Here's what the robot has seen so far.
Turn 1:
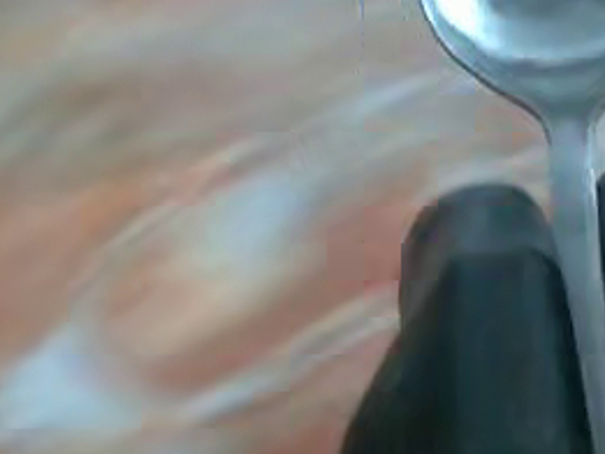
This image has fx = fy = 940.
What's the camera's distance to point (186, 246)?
around 27.7 cm
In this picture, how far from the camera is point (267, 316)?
around 24.5 cm
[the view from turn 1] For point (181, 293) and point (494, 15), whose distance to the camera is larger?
point (181, 293)
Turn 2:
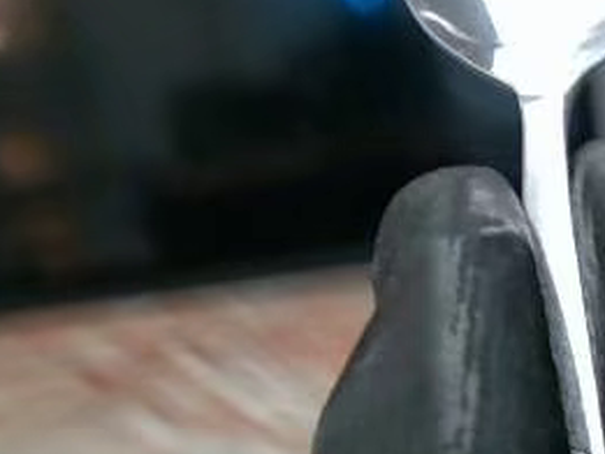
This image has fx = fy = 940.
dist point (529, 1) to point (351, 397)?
around 6.8 cm
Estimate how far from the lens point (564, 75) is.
around 11.5 cm
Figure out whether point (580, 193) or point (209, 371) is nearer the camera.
point (580, 193)
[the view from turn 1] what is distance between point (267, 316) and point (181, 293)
around 2.7 cm
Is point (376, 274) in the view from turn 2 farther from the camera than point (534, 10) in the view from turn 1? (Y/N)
N
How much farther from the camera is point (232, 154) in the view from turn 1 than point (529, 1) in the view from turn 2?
20.7 cm
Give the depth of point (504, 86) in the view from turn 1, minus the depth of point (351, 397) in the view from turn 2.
4.6 cm
